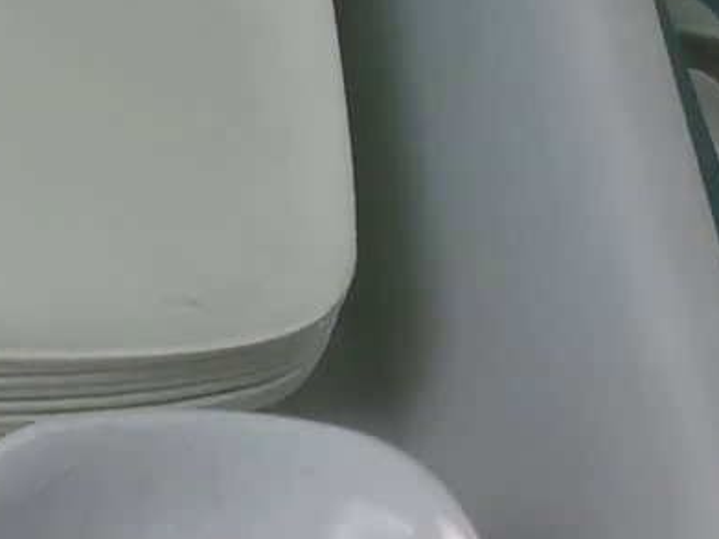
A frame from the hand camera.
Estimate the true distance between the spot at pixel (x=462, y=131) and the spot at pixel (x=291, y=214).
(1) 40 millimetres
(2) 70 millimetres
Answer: 2
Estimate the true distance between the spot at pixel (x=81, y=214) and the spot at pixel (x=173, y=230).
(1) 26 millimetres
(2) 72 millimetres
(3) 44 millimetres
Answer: 1
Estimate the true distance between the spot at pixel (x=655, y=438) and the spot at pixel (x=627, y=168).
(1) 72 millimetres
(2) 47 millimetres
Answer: 1
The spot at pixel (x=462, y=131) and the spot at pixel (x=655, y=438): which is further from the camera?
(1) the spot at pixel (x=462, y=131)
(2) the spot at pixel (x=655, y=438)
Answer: 1
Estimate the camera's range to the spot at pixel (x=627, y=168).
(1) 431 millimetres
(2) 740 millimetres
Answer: 1
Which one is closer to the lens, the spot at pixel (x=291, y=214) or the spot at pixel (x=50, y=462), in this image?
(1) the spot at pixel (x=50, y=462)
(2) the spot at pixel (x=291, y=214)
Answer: 1
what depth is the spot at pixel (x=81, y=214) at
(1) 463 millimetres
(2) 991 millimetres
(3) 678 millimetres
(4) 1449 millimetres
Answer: 1
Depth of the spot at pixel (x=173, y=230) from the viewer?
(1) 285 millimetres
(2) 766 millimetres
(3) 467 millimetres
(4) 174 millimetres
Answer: 3
